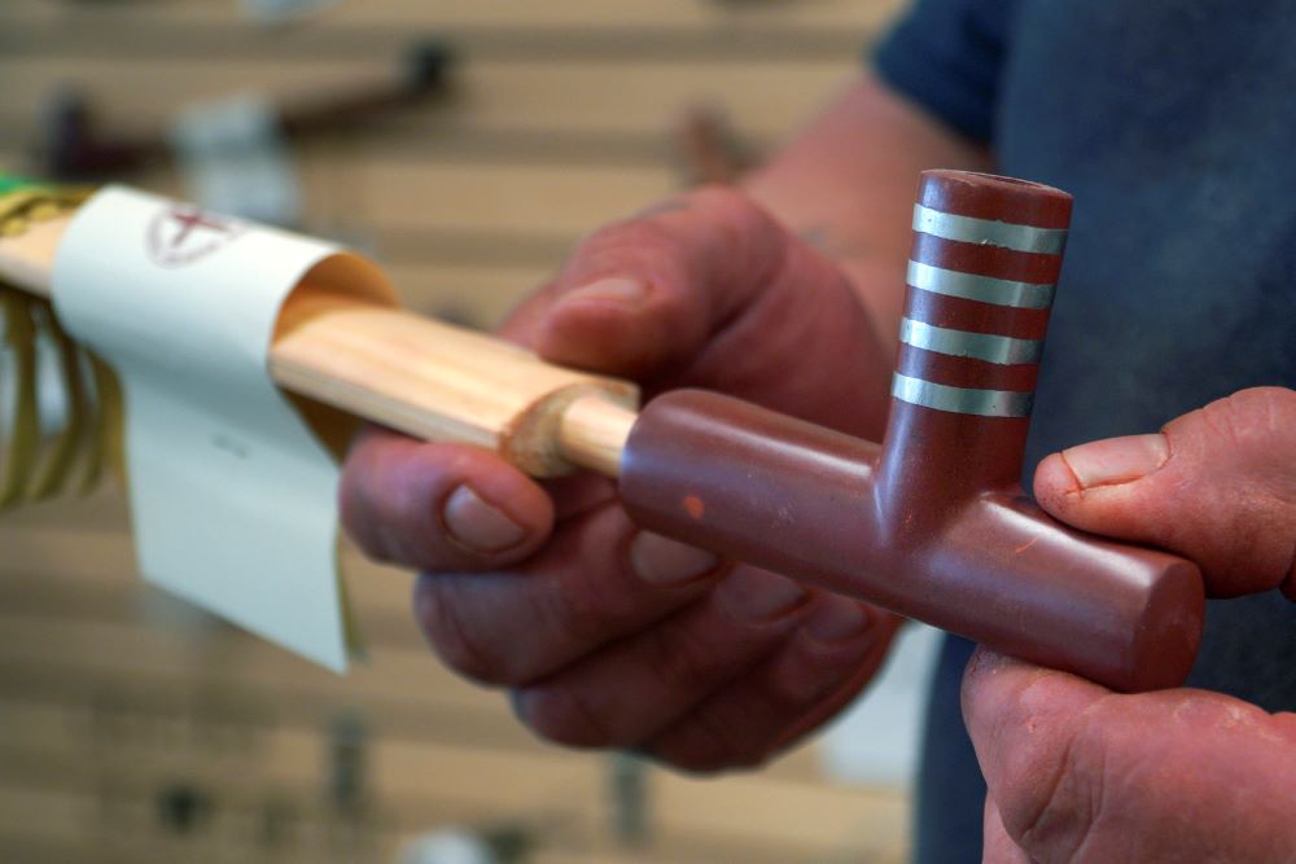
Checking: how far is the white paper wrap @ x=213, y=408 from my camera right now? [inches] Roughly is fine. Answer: Depth: 19in.
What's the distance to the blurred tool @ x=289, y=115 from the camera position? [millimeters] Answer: Approximately 918mm.
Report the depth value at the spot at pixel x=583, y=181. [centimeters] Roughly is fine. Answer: The depth is 90cm.
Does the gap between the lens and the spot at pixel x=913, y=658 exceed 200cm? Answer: No.
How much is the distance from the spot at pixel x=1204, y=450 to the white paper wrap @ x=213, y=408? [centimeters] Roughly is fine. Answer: That's roughly 25cm.
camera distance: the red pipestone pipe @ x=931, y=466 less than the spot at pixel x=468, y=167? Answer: Yes.
